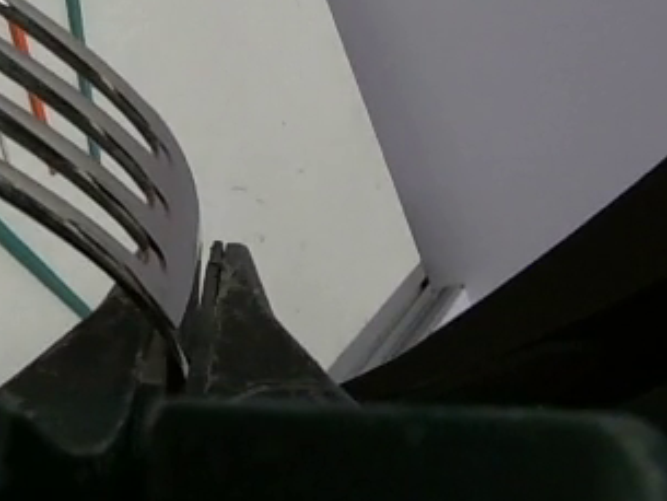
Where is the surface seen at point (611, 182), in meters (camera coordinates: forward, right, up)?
(0.755, 0.233, 0.059)

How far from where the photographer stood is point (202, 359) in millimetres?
94

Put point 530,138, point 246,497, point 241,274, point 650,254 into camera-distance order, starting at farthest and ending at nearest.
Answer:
point 530,138 > point 650,254 > point 241,274 > point 246,497

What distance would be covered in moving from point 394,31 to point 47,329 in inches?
19.13

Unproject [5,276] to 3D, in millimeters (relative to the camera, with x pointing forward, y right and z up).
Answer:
(377, -148, -12)

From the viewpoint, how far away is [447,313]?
2.638ft

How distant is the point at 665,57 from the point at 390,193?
0.807ft

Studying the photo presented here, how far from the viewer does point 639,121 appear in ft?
2.39

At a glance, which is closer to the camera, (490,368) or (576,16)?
(490,368)

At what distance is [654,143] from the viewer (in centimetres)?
73.0

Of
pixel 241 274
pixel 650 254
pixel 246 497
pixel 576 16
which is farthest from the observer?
pixel 576 16

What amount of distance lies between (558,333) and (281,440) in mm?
130

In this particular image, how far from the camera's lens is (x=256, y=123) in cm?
59.4

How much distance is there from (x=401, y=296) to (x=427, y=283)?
0.324ft

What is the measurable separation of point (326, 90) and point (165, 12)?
205 mm

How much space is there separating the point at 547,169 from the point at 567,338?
0.64m

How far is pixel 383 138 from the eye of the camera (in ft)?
2.67

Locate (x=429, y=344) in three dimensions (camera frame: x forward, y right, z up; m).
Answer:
(0.164, 0.017, -0.017)

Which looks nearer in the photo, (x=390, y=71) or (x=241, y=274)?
(x=241, y=274)

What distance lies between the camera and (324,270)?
0.64 meters

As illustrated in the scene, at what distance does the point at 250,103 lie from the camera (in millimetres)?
589

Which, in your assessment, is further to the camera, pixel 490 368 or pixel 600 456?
pixel 490 368

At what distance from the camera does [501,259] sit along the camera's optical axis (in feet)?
2.68
